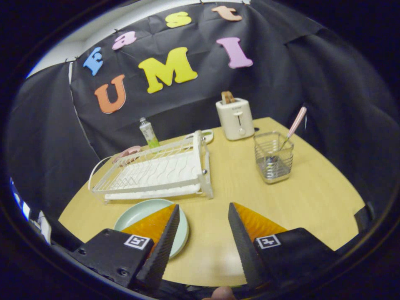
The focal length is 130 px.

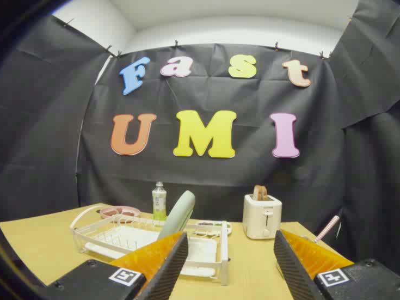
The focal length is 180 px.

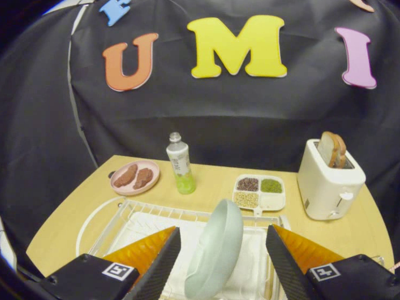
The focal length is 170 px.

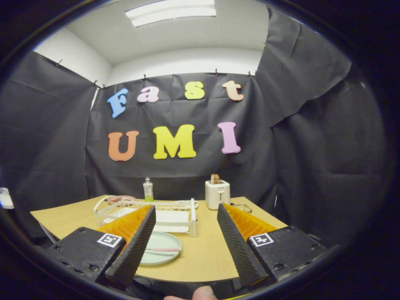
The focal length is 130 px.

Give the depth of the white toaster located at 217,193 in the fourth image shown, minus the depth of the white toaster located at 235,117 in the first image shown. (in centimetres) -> 18.5 centimeters
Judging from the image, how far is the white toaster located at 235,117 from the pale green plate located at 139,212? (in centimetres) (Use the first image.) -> 47.2 centimeters
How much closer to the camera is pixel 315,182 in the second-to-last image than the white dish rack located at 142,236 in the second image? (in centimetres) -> 14.6 centimeters
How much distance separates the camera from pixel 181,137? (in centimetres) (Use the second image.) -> 97.9 centimeters
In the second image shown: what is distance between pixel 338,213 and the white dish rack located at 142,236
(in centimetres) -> 104.4 centimeters
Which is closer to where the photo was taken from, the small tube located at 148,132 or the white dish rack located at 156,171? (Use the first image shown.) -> the white dish rack
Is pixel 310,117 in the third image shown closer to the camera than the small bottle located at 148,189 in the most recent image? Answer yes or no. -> yes
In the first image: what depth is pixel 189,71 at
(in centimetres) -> 69.0 centimeters
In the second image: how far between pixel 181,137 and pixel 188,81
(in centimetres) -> 42.7 centimeters
